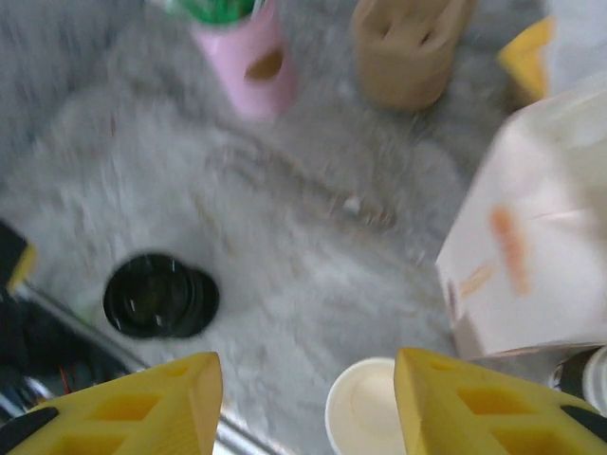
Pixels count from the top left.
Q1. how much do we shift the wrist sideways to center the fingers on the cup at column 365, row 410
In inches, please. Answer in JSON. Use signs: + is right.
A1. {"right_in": 2.5}

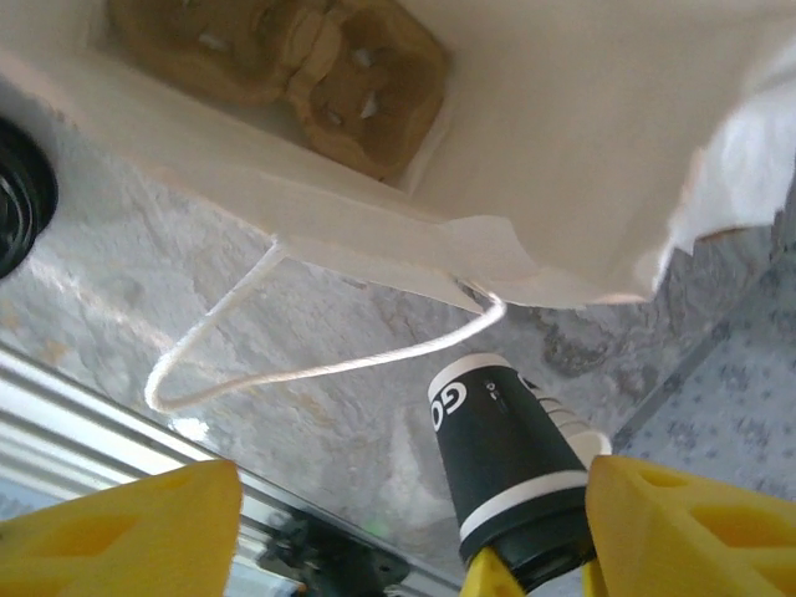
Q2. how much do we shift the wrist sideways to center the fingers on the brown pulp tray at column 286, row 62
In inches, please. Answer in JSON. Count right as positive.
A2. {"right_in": -3.0}

